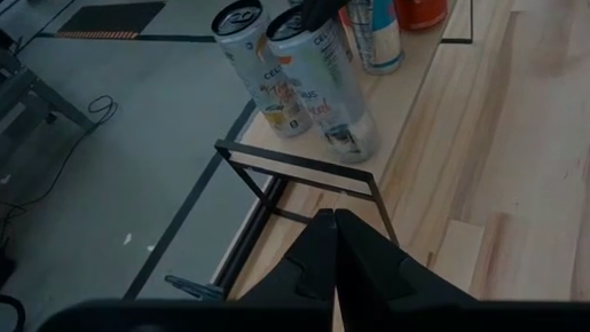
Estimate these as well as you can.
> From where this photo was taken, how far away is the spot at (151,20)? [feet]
10.5
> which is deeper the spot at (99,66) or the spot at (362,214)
spot at (99,66)
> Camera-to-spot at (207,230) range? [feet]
5.5
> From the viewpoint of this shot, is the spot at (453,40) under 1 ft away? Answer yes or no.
no
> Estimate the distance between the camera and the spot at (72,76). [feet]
10.3
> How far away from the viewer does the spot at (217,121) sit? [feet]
6.9
